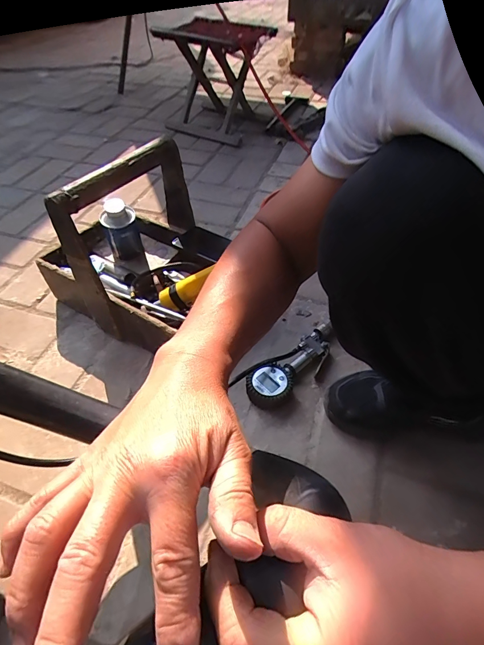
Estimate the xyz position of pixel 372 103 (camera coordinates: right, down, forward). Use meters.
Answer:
(0.087, -0.147, 0.238)

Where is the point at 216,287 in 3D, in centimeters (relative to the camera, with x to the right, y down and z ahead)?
(-2.2, -3.1, 30.9)

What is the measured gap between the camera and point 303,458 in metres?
0.519

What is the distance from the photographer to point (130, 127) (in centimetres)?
128.3

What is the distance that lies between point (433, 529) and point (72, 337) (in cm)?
65.3

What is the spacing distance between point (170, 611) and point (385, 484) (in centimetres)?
43.5

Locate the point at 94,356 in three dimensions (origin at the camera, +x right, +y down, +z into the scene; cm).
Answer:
(-26.7, 6.2, 64.2)

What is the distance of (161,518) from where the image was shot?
160 millimetres

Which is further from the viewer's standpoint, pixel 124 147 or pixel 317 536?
pixel 124 147

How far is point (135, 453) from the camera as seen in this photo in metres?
0.176

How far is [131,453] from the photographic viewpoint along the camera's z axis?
0.177 m

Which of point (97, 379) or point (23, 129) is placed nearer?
point (97, 379)

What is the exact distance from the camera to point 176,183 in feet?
2.042

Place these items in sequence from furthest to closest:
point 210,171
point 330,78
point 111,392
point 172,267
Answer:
point 330,78, point 210,171, point 172,267, point 111,392

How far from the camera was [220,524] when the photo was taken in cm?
15.3

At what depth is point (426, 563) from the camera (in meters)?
0.174

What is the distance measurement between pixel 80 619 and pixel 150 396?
10.6 cm

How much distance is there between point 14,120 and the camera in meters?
1.255

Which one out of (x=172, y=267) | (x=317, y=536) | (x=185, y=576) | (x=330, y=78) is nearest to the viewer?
(x=185, y=576)

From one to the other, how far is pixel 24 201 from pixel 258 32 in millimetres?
955

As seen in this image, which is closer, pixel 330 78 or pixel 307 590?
pixel 307 590

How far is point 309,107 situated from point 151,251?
110.7cm

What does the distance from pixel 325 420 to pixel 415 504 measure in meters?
0.159
